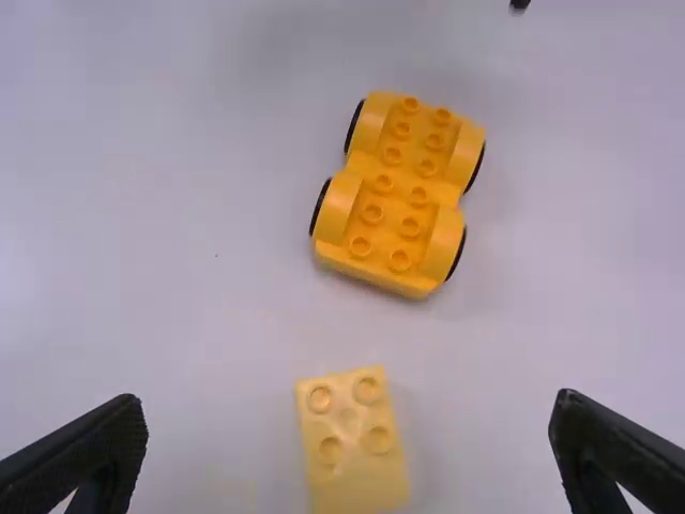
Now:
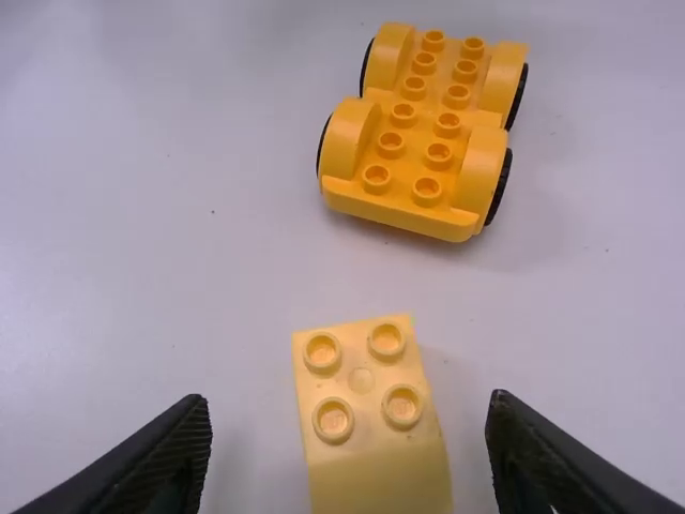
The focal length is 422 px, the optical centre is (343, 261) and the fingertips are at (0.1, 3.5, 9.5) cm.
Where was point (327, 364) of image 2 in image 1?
[324, 408]
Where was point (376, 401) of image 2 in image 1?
[359, 435]
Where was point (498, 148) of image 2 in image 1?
[457, 229]
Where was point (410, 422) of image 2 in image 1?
[383, 451]
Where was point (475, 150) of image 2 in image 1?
[440, 233]
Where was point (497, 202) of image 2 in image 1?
[453, 268]
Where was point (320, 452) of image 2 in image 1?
[320, 473]
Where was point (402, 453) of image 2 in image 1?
[378, 474]
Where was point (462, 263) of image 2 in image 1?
[422, 311]
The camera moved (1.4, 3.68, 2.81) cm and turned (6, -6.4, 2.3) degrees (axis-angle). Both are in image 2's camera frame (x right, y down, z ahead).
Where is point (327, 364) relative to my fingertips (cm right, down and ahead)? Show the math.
In image 1: (324, 408)
Lens distortion: small
Without the rotation = (324, 408) rotated by (-6, 6.4, -2.3) degrees = (379, 460)
Shift in y = 460 - 364 = 96 px
Pixels from centre = 460 - 261 = 199 px
Depth = (focal length · move down - pixels from centre · move ahead) / shift = (422 · 3.68 - 199 · 2.81) / 96 = (1552.96 - 559.19) / 96 = 993.77 / 96 = 10.4 cm
Right of the camera = (x - centre x) · depth / focal length = (327 - 343) · 10.4 / 422 = -0.4 cm
Down from the camera = (y - centre y) · depth / focal length = (364 - 261) · 10.4 / 422 = 2.5 cm
From the fingertips = (right, down, depth) - fingertips = (-0.4, 2.5, 10.4) - (0.1, 3.5, 9.5) = (-0.5, -1.0, 0.9) cm
Would closing now pinch that exact spot? maybe
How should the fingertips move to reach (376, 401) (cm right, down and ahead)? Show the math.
In image 1: (359, 435)
Lens distortion: small
Without the rotation = (359, 435) rotated by (-6, 6.4, -2.3) degrees = (417, 490)
Shift in y = 490 - 401 = 89 px
Pixels from centre = 490 - 261 = 229 px
Depth = (focal length · move down - pixels from centre · move ahead) / shift = (422 · 3.68 - 229 · 2.81) / 89 = (1552.96 - 643.49) / 89 = 909.47 / 89 = 10.2 cm
Right of the camera = (x - centre x) · depth / focal length = (376 - 343) · 10.2 / 422 = 0.8 cm
Down from the camera = (y - centre y) · depth / focal length = (401 - 261) · 10.2 / 422 = 3.4 cm
From the fingertips = (right, down, depth) - fingertips = (0.8, 3.4, 10.2) - (0.1, 3.5, 9.5) = (0.7, -0.1, 0.7) cm
Would closing now pinch that exact spot? maybe
